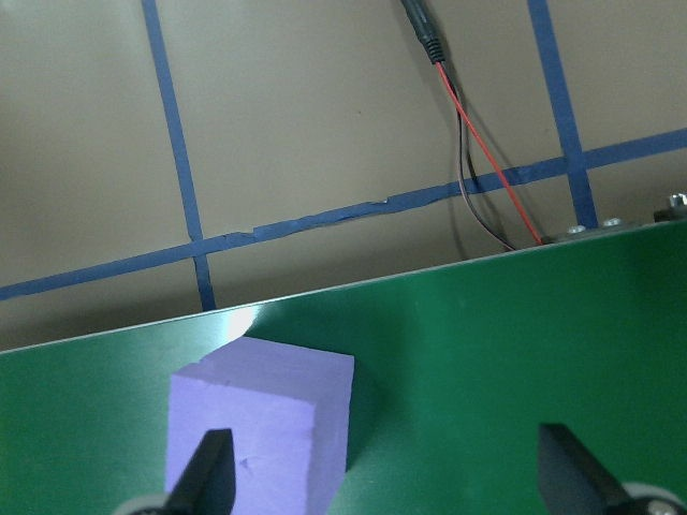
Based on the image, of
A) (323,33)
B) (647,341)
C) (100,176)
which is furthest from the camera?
(100,176)

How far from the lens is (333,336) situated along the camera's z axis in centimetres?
23.9

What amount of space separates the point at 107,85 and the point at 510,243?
30.2cm

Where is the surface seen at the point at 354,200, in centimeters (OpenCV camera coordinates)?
(0.4, -3.6, 31.1)

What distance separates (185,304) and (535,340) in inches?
9.26

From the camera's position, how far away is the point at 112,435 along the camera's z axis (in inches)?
10.64

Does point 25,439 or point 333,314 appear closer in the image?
point 333,314

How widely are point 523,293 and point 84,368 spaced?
0.764 feet

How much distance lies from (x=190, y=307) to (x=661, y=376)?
0.914 ft

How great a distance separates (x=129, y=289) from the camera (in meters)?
0.36

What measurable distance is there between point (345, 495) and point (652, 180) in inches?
9.01

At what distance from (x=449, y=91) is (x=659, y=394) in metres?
0.19

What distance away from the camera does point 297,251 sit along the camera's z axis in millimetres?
323

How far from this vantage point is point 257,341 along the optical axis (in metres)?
0.24

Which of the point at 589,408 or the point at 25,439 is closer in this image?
the point at 589,408

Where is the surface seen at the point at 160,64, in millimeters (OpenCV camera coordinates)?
(-132, -135, 349)

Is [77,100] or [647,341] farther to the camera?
[77,100]

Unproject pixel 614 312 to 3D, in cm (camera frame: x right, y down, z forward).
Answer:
(11.1, 2.3, 20.7)

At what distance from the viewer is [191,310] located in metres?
0.35

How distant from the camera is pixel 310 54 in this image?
318 mm

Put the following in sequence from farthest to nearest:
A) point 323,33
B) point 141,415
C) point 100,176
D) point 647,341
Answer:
point 100,176, point 323,33, point 141,415, point 647,341

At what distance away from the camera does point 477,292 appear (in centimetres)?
22.1

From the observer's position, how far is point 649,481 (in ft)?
0.67
